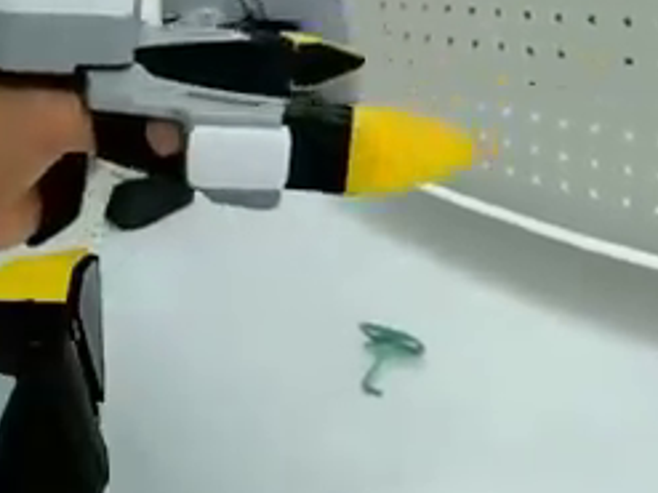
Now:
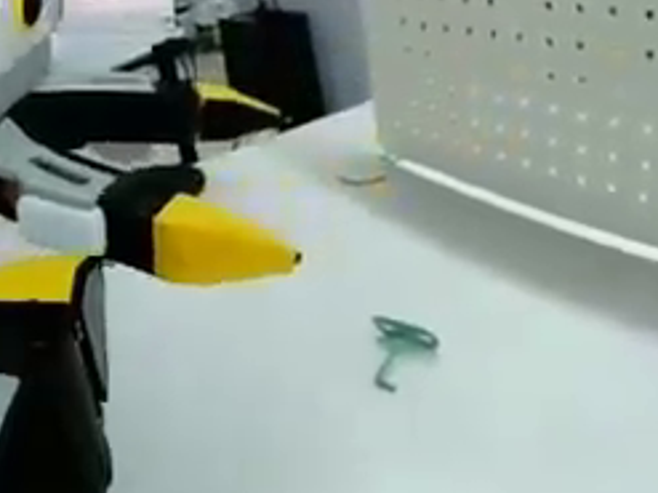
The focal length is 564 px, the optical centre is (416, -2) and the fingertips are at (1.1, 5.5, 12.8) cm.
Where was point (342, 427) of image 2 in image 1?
[331, 430]
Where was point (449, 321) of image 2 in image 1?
[435, 327]
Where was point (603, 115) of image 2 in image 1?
[584, 122]
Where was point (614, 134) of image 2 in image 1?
[594, 141]
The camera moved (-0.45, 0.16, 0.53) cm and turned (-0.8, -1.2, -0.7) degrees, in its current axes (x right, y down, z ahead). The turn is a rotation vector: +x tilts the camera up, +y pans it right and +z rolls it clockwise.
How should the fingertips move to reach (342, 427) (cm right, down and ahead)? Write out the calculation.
In image 1: (331, 430)
Lens distortion: too large to triangulate
Depth by eye ≈ 23.5 cm
Right of the camera ≈ -4.0 cm
Down from the camera ≈ 22.9 cm
Offset = (right, down, depth) − fingertips = (-4.0, 22.9, 23.5) − (1.1, 5.5, 12.8) = (-5.1, 17.4, 10.7) cm
Between the fingers? no
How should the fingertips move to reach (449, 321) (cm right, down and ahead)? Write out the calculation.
In image 1: (435, 327)
Lens distortion: too large to triangulate
Depth by eye ≈ 31.9 cm
Right of the camera ≈ 2.1 cm
Down from the camera ≈ 20.7 cm
Offset = (right, down, depth) − fingertips = (2.1, 20.7, 31.9) − (1.1, 5.5, 12.8) = (1.0, 15.2, 19.1) cm
Between the fingers? no
